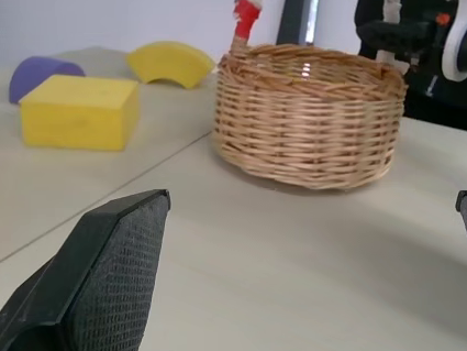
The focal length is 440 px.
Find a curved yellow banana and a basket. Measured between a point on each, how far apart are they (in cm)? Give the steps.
Curved yellow banana: at (180, 63), depth ≈ 69.6 cm
Basket: at (310, 117), depth ≈ 38.8 cm
Difference in the image plane ≈ 22.3 cm
Depth difference = 69.6 − 38.8 = 30.8 cm
Straight-line distance = √(difference in the image plane² + depth difference²) = √(22.3² + 30.8²) = 38.0 cm
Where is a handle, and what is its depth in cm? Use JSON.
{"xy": [248, 4], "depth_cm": 41.6}
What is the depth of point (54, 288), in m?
0.062
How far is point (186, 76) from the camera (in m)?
0.702
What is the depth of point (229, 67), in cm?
42.4
